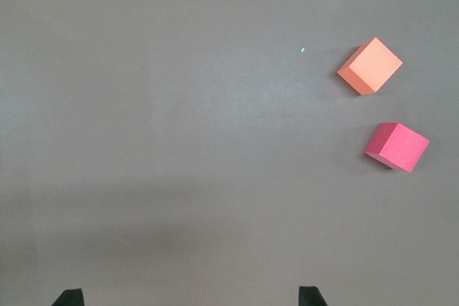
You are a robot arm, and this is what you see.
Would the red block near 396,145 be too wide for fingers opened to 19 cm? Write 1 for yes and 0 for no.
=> 0
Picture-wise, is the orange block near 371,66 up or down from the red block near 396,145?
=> up
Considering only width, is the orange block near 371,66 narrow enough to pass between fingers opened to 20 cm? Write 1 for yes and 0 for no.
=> 1
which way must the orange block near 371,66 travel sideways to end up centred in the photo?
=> left
